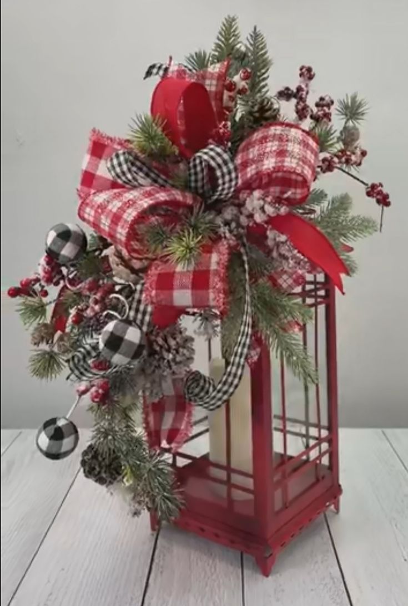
Judging by eye, the red lantern at <274, 451> is 144 centimeters from the camera.
The artificial evergreen sprig at <136, 462> lies at roughly 135 centimeters from the camera.
Seen from the camera, the black and white checkered ribbon at <234, 367> lies at a depth of 131 centimeters.
The camera is separated from the red and white plaid ribbon at <190, 281> by 126 centimeters.
Taking depth into account, the black and white checkered ribbon at <234, 367> and the artificial evergreen sprig at <136, 462> are 19 centimeters apart.
The real-world distance between the candle inside lantern at <235, 434> and the red lantern at <274, 451> is approximately 8 centimeters.
The range from the camera to the candle inside lantern at <235, 434> is 149 centimeters.
The distance from the camera to the decorative bow is 129 centimeters.
